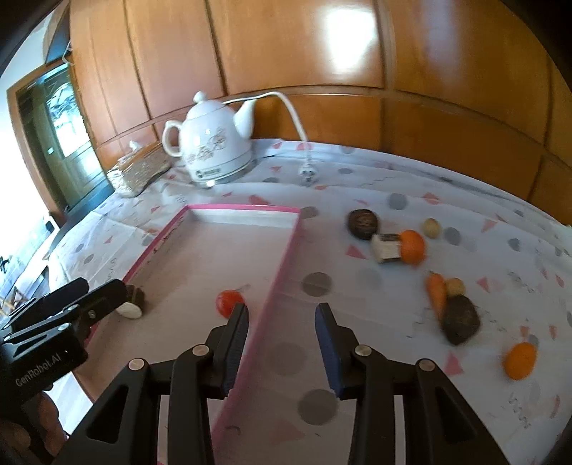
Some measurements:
**Question:** Which of the spot at <125, 156> and the spot at <427, 181> is at the greater distance from the camera?
**Answer:** For the spot at <125, 156> versus the spot at <427, 181>, the deeper object is the spot at <125, 156>.

**Question:** Which of the spot at <379, 104> and the spot at <269, 128> is at the greater distance from the camera?
**Answer:** For the spot at <379, 104> versus the spot at <269, 128>, the deeper object is the spot at <269, 128>.

**Question:** In this photo, does the spot at <281, 175> lie less than 800mm from the point the shot was taken from? Write 1 for yes and 0 for no.
**Answer:** 1

**Question:** Give me the range from the camera to the spot at <220, 196>.
**Answer:** The camera sees the spot at <220, 196> at a depth of 368mm.

**Question:** is the spot at <323, 88> closer than 500mm to the camera
Write 1 for yes and 0 for no.
**Answer:** 1

